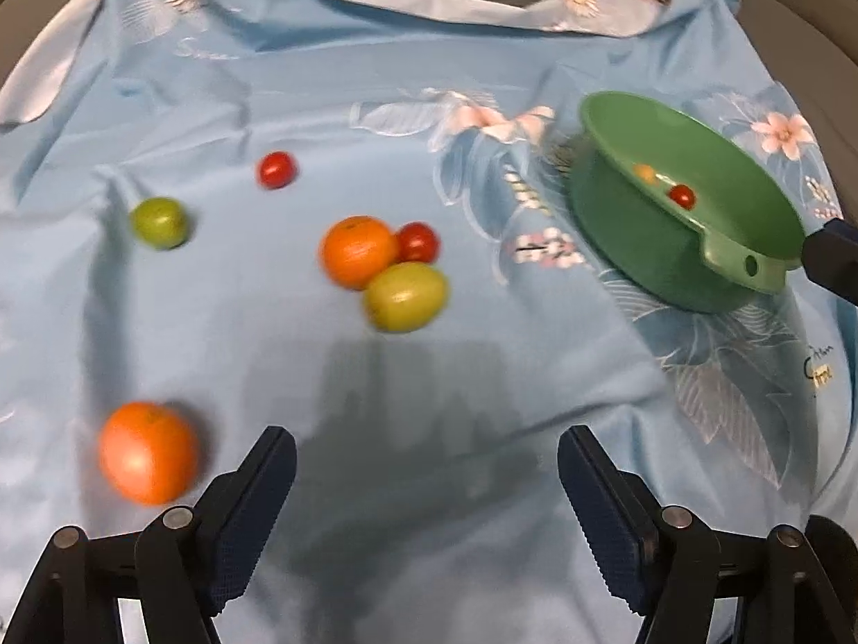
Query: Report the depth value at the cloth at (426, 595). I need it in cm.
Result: 14.6 centimetres
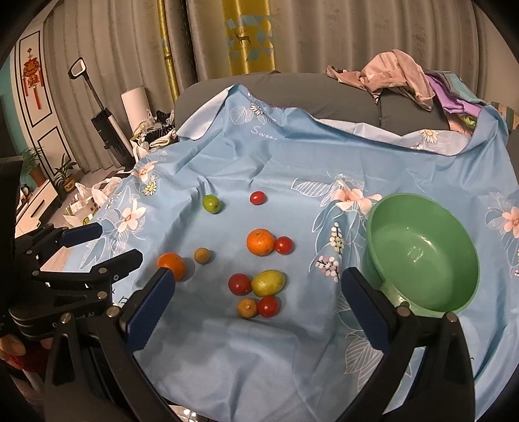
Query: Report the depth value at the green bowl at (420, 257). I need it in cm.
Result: 24.8 centimetres
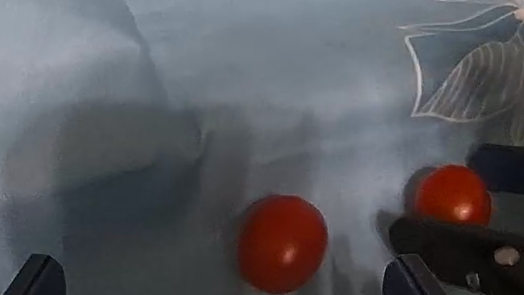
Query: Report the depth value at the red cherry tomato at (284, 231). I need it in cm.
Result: 13.8 centimetres
